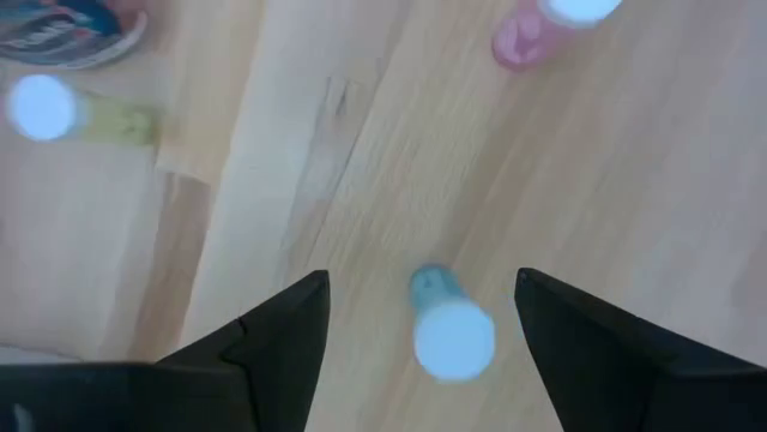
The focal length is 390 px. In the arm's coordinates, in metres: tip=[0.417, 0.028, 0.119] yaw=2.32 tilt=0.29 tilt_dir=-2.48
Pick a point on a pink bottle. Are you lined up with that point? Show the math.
Pink bottle: pixel (527, 35)
Spot straight below the gripper: (405, 250)
Offset right in the image ≈ 0.052 m
Offset up in the image ≈ 0.095 m
Image right, in the arm's axes = (cos(yaw), sin(yaw)) = (cos(2.32), sin(2.32)) = (-0.681, 0.732)
Image up, in the arm's axes = (-sin(yaw), cos(yaw)) = (-0.732, -0.681)
Move = offset right × image right + offset up × image up = 0.052 × (-0.681, 0.732) + 0.095 × (-0.732, -0.681) = (-0.105, -0.027) m
Goal = tip + move = (0.417, 0.028) + (-0.105, -0.027) = (0.312, 0.001) m
Length of the move = √((-0.105)² + (-0.027)²) = 0.108 m
Lined up (within 0.02 m)? 0.108 ≥ 0.02, so no
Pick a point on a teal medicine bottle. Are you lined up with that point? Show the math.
Teal medicine bottle: pixel (450, 334)
Spot straight below the gripper: (405, 250)
Offset right in the image ≈ 0.010 m
Offset up in the image ≈ -0.019 m
Image right, in the arm's axes = (cos(yaw), sin(yaw)) = (cos(2.32), sin(2.32)) = (-0.681, 0.732)
Image up, in the arm's axes = (-sin(yaw), cos(yaw)) = (-0.732, -0.681)
Move = offset right × image right + offset up × image up = 0.010 × (-0.681, 0.732) + (-0.019) × (-0.732, -0.681) = (0.007, 0.020) m
Goal = tip + move = (0.417, 0.028) + (0.007, 0.020) = (0.424, 0.048) m
Length of the move = √(0.007² + 0.020²) = 0.021 m
Lined up (within 0.02 m)? 0.021 ≥ 0.02, so no
